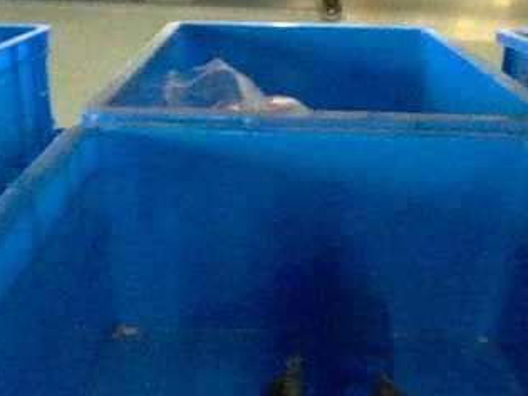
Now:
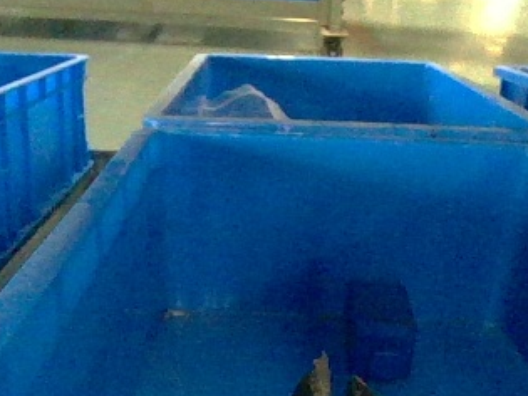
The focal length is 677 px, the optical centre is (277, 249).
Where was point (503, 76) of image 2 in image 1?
[507, 42]
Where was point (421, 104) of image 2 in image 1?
[414, 78]
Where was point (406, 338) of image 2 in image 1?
[382, 369]
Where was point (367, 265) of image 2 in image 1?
[343, 275]
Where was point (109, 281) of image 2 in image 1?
[11, 329]
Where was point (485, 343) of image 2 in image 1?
[476, 363]
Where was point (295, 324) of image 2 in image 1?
[262, 343]
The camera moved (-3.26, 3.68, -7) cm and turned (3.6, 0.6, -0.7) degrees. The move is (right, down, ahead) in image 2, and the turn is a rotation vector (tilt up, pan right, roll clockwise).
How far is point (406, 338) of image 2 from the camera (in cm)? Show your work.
Same point in image 1: (382, 369)
Lens distortion: small
Corrected for the turn = (382, 369) rotated by (-3.6, -0.6, 0.7) degrees = (374, 414)
Disparity in y = 414 - 338 = 76 px
Pixels from centre = 414 - 249 = 165 px
Depth = (focal length × move down - pixels from centre × move ahead) / disparity = (677 × 3.68 - 165 × (-7)) / 76 = (2491.36 - (-1155)) / 76 = 3646.36 / 76 = 48.0 cm
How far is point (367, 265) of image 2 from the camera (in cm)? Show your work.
Same point in image 1: (343, 275)
Lens distortion: small
Corrected for the turn = (343, 275) rotated by (-3.6, -0.6, 0.7) degrees = (336, 318)
Disparity in y = 318 - 265 = 53 px
Pixels from centre = 318 - 249 = 69 px
Depth = (focal length × move down - pixels from centre × move ahead) / disparity = (677 × 3.68 - 69 × (-7)) / 53 = (2491.36 - (-483)) / 53 = 2974.36 / 53 = 56.1 cm
